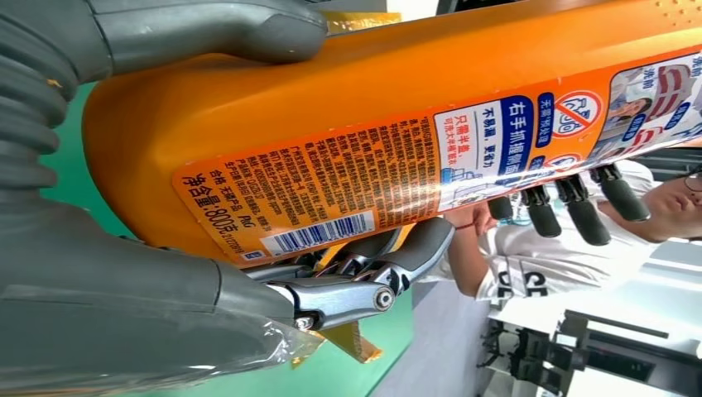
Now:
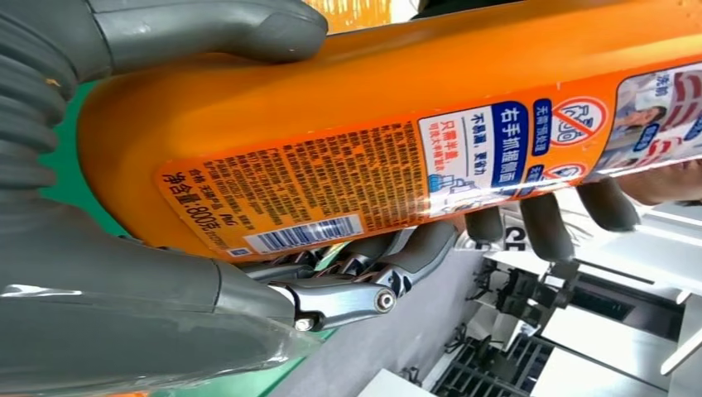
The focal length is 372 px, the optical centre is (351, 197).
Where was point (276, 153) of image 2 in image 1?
moved
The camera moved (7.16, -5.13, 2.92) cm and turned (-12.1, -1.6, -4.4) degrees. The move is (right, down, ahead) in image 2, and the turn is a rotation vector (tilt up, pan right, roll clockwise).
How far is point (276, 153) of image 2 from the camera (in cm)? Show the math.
In image 1: it moved, so can't triangulate
Estimated depth ≈ 11.1 cm
